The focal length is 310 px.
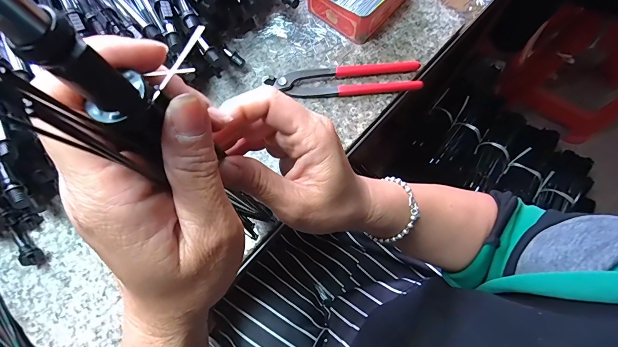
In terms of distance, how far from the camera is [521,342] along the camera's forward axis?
0.203m

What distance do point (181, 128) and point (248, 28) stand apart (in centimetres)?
37.8

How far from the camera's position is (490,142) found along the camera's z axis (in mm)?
982

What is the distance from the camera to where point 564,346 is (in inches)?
7.39

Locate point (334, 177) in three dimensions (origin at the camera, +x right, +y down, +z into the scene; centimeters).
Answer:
(1.5, 0.2, 18.4)

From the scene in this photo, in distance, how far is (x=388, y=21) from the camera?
0.433m

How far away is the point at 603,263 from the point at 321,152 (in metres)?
0.207

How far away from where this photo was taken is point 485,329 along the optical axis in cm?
22.7

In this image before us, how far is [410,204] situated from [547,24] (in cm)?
122.3

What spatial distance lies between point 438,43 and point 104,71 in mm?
432

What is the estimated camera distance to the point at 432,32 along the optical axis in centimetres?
42.7

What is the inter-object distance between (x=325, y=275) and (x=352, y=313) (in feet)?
0.356

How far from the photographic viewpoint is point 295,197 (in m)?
0.181

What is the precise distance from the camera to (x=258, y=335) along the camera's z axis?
438mm

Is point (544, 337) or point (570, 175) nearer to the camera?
point (544, 337)

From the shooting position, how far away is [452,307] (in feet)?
0.895

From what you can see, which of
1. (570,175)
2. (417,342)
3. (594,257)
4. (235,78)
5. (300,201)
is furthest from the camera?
(570,175)

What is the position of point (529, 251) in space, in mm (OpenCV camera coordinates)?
(180, 64, 257)

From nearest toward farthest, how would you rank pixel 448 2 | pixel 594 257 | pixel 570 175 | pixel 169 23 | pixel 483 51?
1. pixel 594 257
2. pixel 169 23
3. pixel 448 2
4. pixel 570 175
5. pixel 483 51

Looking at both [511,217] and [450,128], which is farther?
[450,128]

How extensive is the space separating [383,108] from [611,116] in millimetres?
1548

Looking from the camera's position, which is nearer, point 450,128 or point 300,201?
point 300,201

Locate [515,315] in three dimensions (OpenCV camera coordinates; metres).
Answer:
(0.145, 0.100, 0.221)
